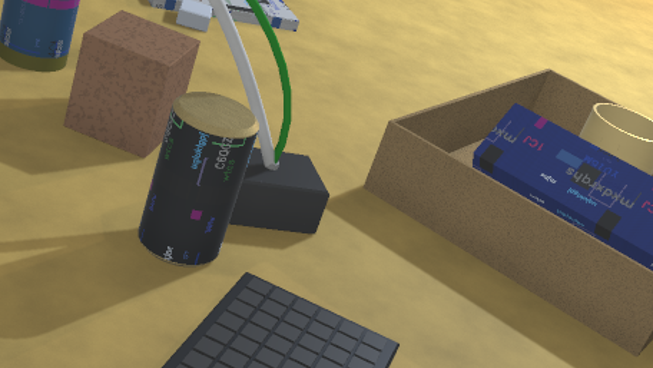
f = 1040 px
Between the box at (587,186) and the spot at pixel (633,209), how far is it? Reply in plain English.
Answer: A straight line from the spot at pixel (633,209) to the box at (587,186) would be 4.7 centimeters long.
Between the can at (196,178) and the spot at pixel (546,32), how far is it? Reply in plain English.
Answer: A straight line from the spot at pixel (546,32) to the can at (196,178) would be 114.3 centimeters long.
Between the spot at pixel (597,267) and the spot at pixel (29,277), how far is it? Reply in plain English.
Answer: A straight line from the spot at pixel (29,277) to the spot at pixel (597,267) would be 47.9 centimeters long.
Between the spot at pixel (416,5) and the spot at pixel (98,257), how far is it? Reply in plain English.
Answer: A straight line from the spot at pixel (98,257) to the spot at pixel (416,5) would be 99.9 centimeters long.
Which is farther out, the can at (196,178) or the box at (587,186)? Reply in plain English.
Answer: Between the can at (196,178) and the box at (587,186), the one lying at greater depth is the box.
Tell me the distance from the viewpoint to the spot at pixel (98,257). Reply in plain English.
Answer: In this image, the depth of the spot at pixel (98,257) is roughly 77.0 centimeters.
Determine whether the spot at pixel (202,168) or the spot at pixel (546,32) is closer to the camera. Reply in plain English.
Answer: Of the spot at pixel (202,168) and the spot at pixel (546,32), the shallower in depth is the spot at pixel (202,168).
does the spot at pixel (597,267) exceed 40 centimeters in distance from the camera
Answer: yes
